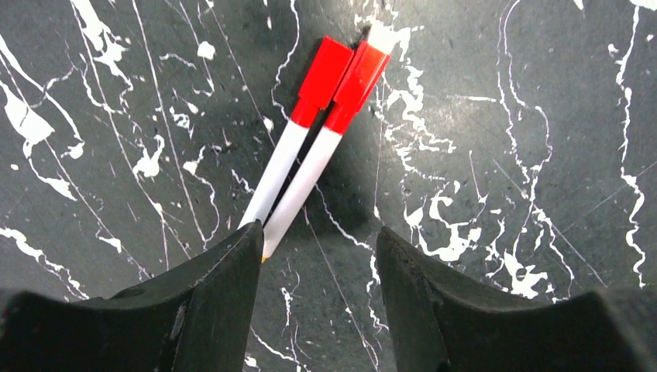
Operator: depth from camera for the spot at pixel (168,174)
Options: 147 millimetres | 235 millimetres
Robot: 147 millimetres
Operator: Depth estimate for the spot at pixel (187,278), please.
Options: 53 millimetres | 86 millimetres | 138 millimetres | 222 millimetres
Robot: 86 millimetres
Operator: how far away is the spot at pixel (242,15) from the camera in this shot
Options: 46 millimetres | 75 millimetres | 122 millimetres
Robot: 122 millimetres
Operator: What's the extra depth of the spot at pixel (43,282) beyond the spot at pixel (239,66)?
Options: 25 millimetres | 61 millimetres | 95 millimetres | 39 millimetres
Robot: 39 millimetres
Operator: Is the spot at pixel (349,105) more distant from the camera than 300 millimetres?
Options: No | Yes
Robot: No
Operator: How far off is the spot at pixel (187,278) from the spot at pixel (168,174)?
Options: 25 millimetres | 76 millimetres | 131 millimetres | 44 millimetres
Robot: 76 millimetres
